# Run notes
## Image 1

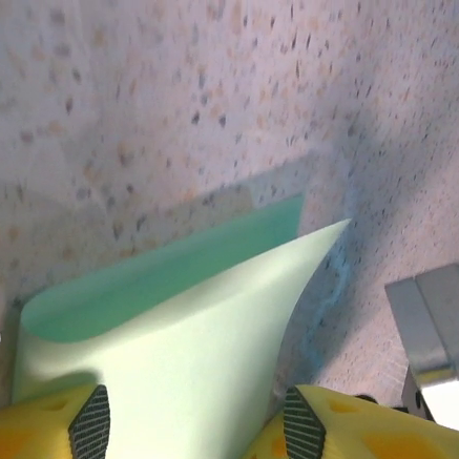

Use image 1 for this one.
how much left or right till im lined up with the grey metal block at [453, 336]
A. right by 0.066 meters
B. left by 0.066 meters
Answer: A. right by 0.066 meters
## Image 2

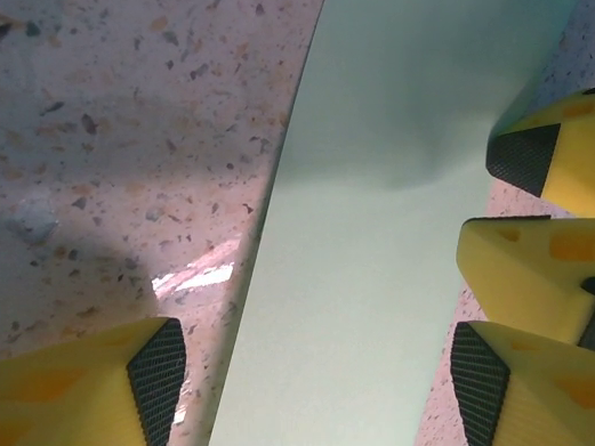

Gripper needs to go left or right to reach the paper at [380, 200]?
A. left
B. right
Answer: B. right
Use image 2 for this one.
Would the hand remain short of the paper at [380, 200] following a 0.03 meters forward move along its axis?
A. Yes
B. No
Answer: A. Yes
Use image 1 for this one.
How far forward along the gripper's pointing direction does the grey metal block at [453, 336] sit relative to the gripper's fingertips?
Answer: 0.016 meters.
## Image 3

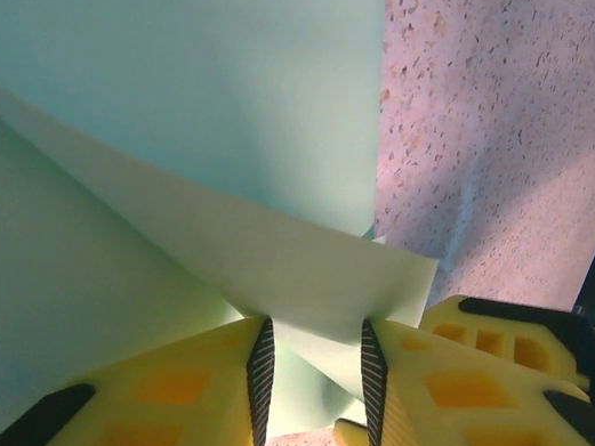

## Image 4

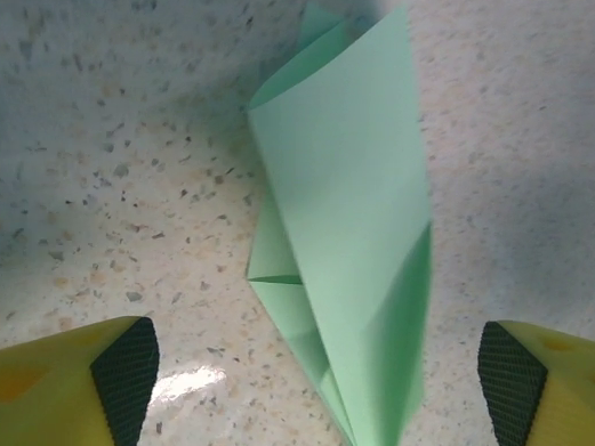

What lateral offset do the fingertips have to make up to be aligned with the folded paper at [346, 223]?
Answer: Right by 0.009 meters.
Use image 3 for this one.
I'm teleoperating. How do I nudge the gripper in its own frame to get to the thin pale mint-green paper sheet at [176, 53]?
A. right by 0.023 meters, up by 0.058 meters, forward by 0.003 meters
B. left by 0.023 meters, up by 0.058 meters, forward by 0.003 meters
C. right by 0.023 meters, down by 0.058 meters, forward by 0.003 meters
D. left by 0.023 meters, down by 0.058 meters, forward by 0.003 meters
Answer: B. left by 0.023 meters, up by 0.058 meters, forward by 0.003 meters
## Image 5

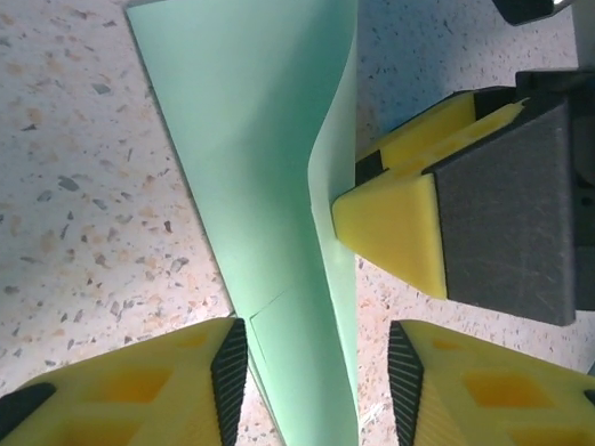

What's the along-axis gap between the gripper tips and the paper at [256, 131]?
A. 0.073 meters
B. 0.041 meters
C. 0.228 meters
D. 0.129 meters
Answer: A. 0.073 meters
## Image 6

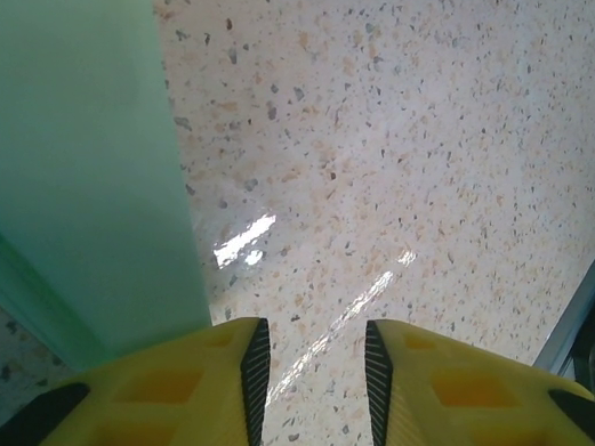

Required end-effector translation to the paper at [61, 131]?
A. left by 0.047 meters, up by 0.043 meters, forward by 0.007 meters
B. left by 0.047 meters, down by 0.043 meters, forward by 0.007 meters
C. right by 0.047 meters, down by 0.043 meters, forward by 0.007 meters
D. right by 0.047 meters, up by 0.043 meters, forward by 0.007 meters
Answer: A. left by 0.047 meters, up by 0.043 meters, forward by 0.007 meters
